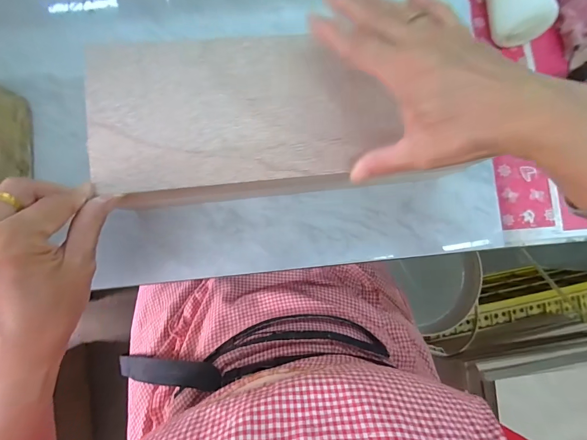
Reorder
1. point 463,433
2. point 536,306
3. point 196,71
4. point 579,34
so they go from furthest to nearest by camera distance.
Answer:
point 536,306, point 579,34, point 196,71, point 463,433

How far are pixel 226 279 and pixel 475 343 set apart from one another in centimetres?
54.1

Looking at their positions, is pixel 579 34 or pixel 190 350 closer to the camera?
pixel 190 350

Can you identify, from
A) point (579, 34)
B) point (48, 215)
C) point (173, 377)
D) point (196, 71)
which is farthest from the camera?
point (579, 34)

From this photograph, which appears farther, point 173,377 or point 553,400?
point 553,400

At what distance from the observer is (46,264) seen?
20.4 cm

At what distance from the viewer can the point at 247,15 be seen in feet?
1.245

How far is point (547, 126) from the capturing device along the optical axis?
193 mm

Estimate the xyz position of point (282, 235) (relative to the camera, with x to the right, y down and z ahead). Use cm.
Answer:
(-1.2, 1.7, 36.4)

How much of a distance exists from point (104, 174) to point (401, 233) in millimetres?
297

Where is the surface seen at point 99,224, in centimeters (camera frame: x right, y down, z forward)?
(-14.5, 0.4, 24.8)

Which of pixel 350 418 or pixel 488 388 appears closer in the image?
pixel 350 418

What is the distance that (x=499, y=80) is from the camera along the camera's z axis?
19.8 cm

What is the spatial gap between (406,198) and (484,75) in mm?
187

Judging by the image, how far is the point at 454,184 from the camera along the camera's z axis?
384 millimetres

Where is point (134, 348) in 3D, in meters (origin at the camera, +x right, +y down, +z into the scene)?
(-0.206, 0.168, 0.432)

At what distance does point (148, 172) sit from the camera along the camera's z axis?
0.863 feet

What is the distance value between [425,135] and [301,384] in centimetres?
17.9

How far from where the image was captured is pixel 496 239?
0.386 metres

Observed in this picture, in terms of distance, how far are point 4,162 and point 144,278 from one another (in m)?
0.161

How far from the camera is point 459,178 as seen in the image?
384 millimetres

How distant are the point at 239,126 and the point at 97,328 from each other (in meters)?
0.962

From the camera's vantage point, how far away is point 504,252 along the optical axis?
108.5 centimetres
